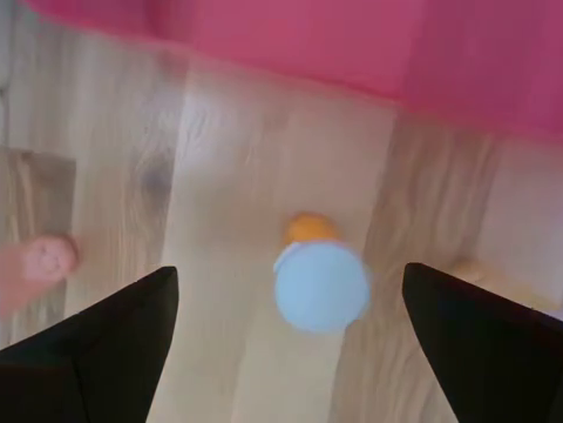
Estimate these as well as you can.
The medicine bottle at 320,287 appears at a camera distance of 4 inches.
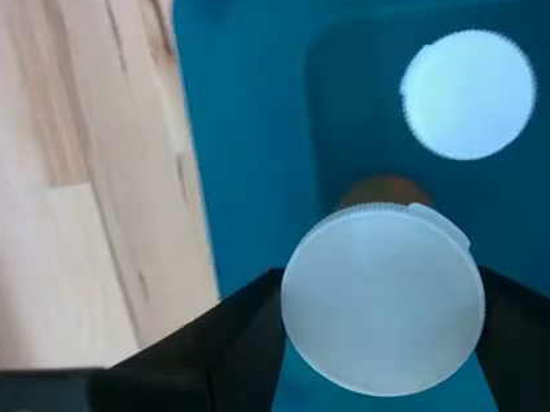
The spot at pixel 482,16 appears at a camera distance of 5 inches.
